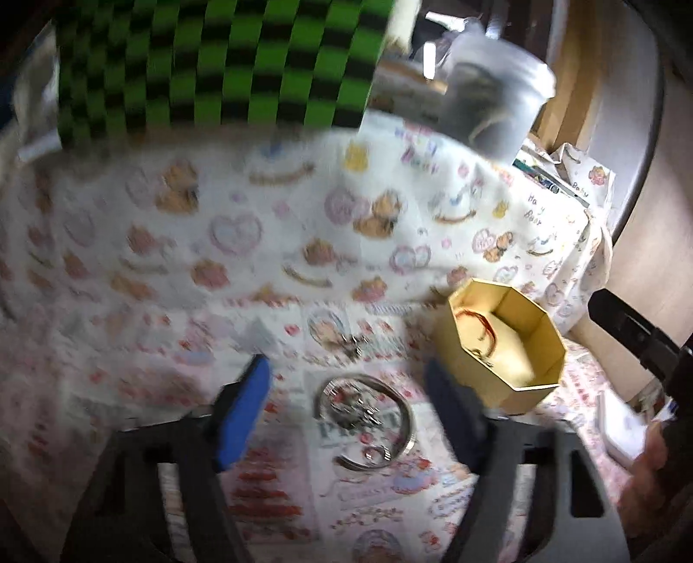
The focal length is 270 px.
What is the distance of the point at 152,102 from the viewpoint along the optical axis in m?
0.075

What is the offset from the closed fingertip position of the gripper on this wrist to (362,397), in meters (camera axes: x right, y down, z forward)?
(0.012, 0.037, 0.036)

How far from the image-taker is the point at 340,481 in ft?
0.402

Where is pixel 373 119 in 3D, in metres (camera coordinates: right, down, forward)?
(0.020, -0.119, 0.158)

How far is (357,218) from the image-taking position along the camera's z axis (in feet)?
0.566

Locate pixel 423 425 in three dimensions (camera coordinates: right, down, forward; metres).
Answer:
(0.053, 0.091, 0.157)

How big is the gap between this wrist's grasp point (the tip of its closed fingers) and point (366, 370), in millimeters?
60

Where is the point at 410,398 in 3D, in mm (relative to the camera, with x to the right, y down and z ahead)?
(46, 76, 172)

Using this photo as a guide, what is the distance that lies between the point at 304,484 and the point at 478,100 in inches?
11.17

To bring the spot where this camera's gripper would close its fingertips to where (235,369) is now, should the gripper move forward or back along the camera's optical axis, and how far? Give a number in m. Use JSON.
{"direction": "forward", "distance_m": 0.029}

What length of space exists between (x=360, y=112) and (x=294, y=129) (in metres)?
0.039

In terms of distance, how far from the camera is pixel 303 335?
0.194 metres

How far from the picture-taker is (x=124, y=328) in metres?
0.152

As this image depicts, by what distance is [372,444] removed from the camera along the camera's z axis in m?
0.143

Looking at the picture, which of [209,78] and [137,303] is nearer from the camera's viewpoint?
[209,78]

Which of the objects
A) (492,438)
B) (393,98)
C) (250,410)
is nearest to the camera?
(492,438)

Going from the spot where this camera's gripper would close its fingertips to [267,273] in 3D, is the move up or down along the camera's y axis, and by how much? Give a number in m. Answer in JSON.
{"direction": "up", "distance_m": 0.047}

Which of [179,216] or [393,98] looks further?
[393,98]

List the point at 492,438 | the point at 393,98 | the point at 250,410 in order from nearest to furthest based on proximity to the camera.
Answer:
the point at 492,438, the point at 250,410, the point at 393,98

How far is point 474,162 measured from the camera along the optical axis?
158mm

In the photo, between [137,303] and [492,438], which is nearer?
[492,438]

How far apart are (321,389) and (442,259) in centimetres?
14.3

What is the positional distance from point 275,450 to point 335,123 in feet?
0.575

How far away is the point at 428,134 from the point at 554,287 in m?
0.282

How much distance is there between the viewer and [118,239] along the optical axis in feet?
0.446

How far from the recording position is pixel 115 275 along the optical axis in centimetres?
15.5

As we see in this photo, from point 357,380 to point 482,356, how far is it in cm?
11.5
